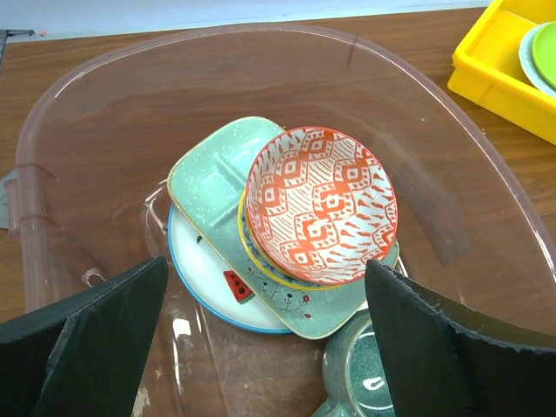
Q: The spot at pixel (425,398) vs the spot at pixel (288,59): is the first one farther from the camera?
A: no
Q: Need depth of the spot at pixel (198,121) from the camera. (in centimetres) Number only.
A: 36.6
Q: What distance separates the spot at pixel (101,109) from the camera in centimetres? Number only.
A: 30.2
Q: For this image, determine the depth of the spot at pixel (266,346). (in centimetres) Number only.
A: 34.0
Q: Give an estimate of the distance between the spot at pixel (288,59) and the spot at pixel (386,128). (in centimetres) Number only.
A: 11.5
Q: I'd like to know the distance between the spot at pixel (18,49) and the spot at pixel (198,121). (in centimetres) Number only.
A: 36.1
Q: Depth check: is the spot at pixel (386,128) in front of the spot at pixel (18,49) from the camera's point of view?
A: yes
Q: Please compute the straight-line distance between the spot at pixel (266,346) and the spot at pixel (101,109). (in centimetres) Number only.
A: 27.0
